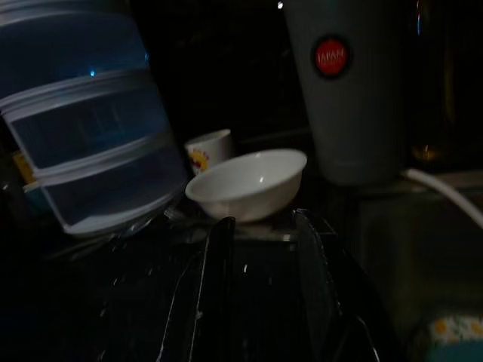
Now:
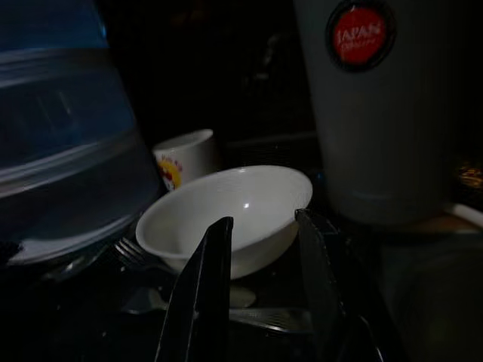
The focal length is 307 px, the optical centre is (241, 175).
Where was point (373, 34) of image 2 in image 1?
[340, 56]
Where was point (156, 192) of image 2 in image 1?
[187, 177]
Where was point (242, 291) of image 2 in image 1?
[260, 227]
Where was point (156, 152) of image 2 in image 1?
[188, 146]
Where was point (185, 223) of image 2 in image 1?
[215, 193]
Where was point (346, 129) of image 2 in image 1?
[328, 119]
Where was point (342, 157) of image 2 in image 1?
[326, 139]
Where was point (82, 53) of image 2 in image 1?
[136, 73]
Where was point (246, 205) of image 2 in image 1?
[261, 179]
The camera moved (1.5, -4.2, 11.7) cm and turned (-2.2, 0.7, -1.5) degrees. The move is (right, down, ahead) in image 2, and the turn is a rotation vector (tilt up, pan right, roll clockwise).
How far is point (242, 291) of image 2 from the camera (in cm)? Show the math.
Same point in image 1: (260, 227)
Lens distortion: small
Corrected for the turn = (260, 227) rotated by (2.2, -0.7, 1.5) degrees = (255, 215)
Parallax in y = 215 - 291 = -76 px
Pixels from centre = 215 - 175 = 40 px
Depth = (focal length × move down - pixels from centre × move ahead) / parallax = (307 × (-4.2) - 40 × 11.7) / (-76) = (-1289.4 - 468) / (-76) = -1757.4 / (-76) = 23.1 cm
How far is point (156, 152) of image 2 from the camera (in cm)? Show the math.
Same point in image 1: (188, 146)
Lens distortion: small
Corrected for the turn = (188, 146) rotated by (2.2, -0.7, 1.5) degrees = (185, 133)
Parallax in x = 185 - 156 = 29 px
Pixels from centre = 185 - 241 = -56 px
Depth = (focal length × move right - pixels from centre × move ahead) / parallax = (307 × 1.5 - (-56) × 11.7) / 29 = (460.5 - (-655.2)) / 29 = 1115.7 / 29 = 38.5 cm
